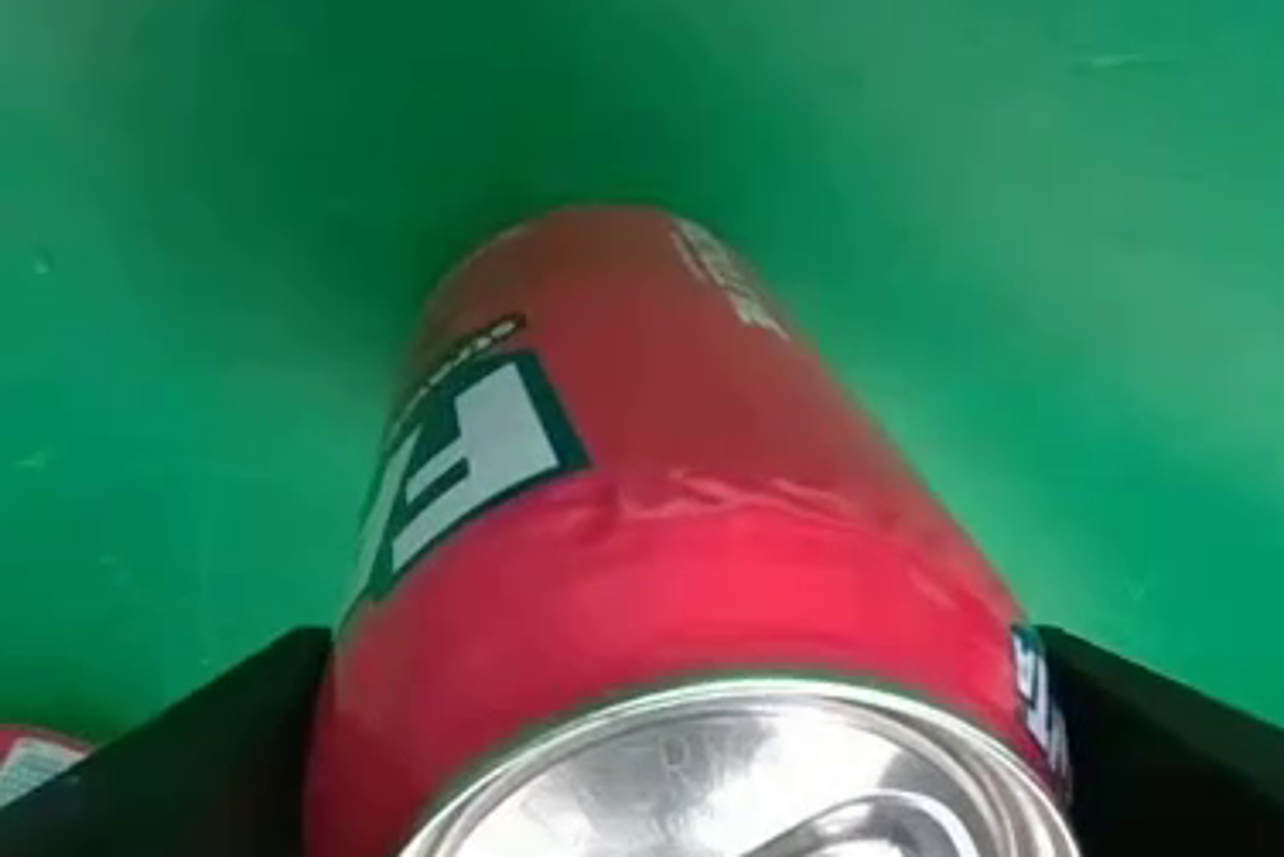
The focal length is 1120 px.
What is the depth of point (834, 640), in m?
0.073
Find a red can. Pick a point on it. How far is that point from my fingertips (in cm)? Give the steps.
Where the fingertips would meet: pixel (704, 687), depth ≈ 10.9 cm
Red can: pixel (664, 541), depth ≈ 7.7 cm
Forward = object depth - fingertip depth = 7.7 - 10.9 = -3.2 cm
Right of the fingertips ≈ -0.6 cm
Down from the fingertips ≈ -1.6 cm
Straight-line distance = sqrt(forward^2 + right^2 + down^2) = sqrt((-3.2)^2 + (-0.6)^2 + (-1.6)^2) = 3.6 cm
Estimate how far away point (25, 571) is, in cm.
20.1
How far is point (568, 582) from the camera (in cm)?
7.6
